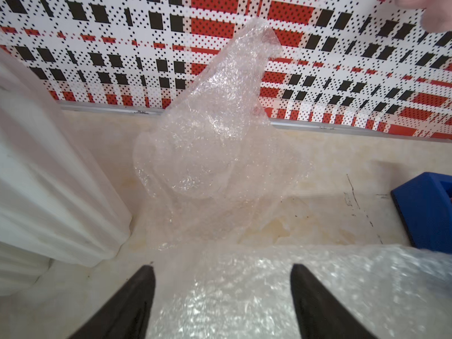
fingertip line-up move for the bubble wrap sheet at (411, 292) (cm): right by 25.7, down by 16.8
end effector advance needed to reach the bubble wrap sheet at (411, 292) (cm): 9.4
